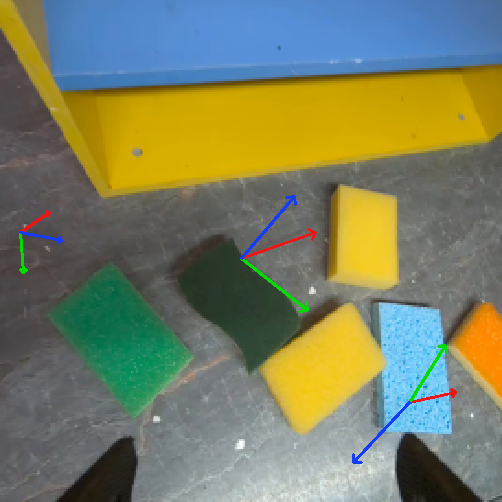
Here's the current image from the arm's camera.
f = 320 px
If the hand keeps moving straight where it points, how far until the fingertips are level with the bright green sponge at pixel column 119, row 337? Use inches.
6.3 inches
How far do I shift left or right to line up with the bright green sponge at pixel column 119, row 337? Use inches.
5.0 inches left
